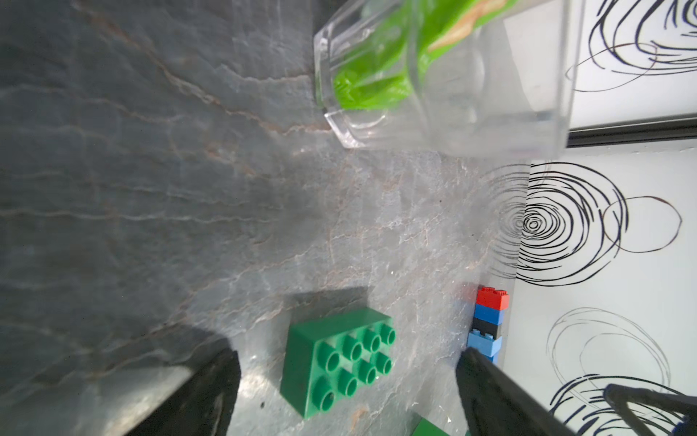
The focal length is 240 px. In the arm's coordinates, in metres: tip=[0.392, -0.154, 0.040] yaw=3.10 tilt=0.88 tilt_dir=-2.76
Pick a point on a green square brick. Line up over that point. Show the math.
Green square brick: pixel (337, 347)
Going straight down, the gripper lands at: (315, 339)
Offset right in the picture ≈ 0.011 m
Offset up in the picture ≈ -0.008 m
Picture right, in the arm's axes = (cos(yaw), sin(yaw)) = (cos(3.10), sin(3.10)) = (-0.999, 0.042)
Picture up, in the arm's axes = (-sin(yaw), cos(yaw)) = (-0.042, -0.999)
Move = offset right × picture right + offset up × picture up = 0.011 × (-0.999, 0.042) + (-0.008) × (-0.042, -0.999) = (-0.011, 0.008) m
Target = tip + move = (0.392, -0.154) + (-0.011, 0.008) = (0.381, -0.146) m
Distance to move = √((-0.011)² + 0.008²) = 0.014 m
Lined up before moving (within 0.02 m)? 0.014 < 0.02, so yes
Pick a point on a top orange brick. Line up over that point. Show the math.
Top orange brick: pixel (492, 297)
Going straight down, the gripper lands at: (315, 339)
Offset right in the picture ≈ 0.322 m
Offset up in the picture ≈ -0.088 m (measured in the arm's xy plane; from this camera angle, the point appears above the landing spot)
Picture right, in the arm's axes = (cos(yaw), sin(yaw)) = (cos(3.10), sin(3.10)) = (-0.999, 0.042)
Picture up, in the arm's axes = (-sin(yaw), cos(yaw)) = (-0.042, -0.999)
Move = offset right × picture right + offset up × picture up = 0.322 × (-0.999, 0.042) + (-0.088) × (-0.042, -0.999) = (-0.318, 0.101) m
Target = tip + move = (0.392, -0.154) + (-0.318, 0.101) = (0.074, -0.053) m
Distance to move = √((-0.318)² + 0.101²) = 0.334 m
Lined up before moving (within 0.02 m)? 0.334 ≥ 0.02, so no
